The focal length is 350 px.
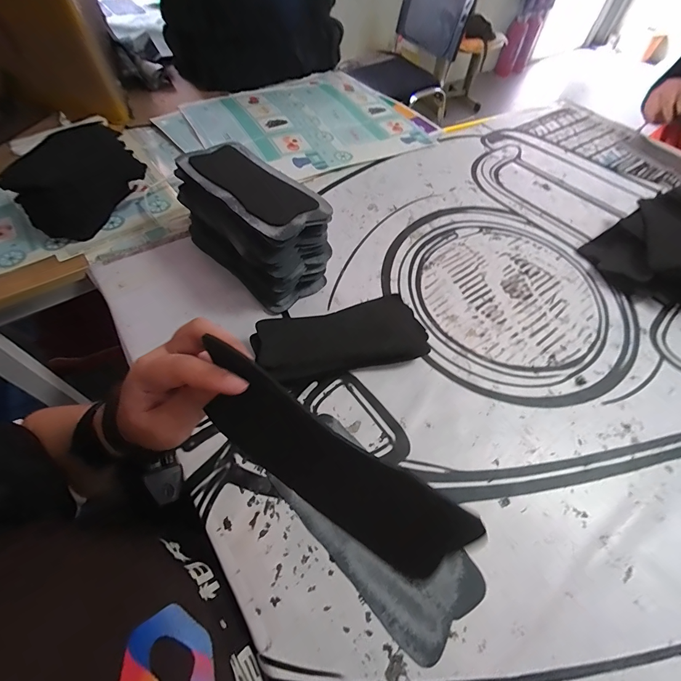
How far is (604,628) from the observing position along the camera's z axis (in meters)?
0.315

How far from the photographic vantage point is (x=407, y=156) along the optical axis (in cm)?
73.4

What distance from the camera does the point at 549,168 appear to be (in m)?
0.738

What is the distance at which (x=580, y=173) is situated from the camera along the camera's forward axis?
0.733 m

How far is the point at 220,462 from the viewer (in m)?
0.380

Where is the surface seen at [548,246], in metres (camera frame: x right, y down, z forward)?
(0.357, -0.161, 0.597)

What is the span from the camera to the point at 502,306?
51.6 cm

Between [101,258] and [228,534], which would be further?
[101,258]

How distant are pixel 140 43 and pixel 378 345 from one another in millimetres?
1028

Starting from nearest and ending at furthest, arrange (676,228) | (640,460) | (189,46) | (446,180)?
(640,460) < (676,228) < (446,180) < (189,46)

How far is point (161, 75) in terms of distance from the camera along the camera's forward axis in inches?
34.40

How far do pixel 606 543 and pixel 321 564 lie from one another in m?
0.290

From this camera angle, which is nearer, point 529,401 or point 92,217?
point 529,401

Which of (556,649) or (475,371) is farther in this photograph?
(475,371)

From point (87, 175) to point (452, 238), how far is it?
2.016 feet

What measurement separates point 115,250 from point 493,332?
1.965ft

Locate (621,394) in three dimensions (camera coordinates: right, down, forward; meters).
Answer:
(0.363, 0.070, 0.449)

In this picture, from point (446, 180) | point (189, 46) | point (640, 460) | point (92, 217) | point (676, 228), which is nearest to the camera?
point (640, 460)

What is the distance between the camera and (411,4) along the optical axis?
1744mm

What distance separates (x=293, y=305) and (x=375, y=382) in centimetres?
16.7

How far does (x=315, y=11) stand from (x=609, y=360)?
0.951m

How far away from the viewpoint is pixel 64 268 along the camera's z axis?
1.783 ft

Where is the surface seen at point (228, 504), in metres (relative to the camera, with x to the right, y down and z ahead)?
(-0.115, 0.169, 0.357)
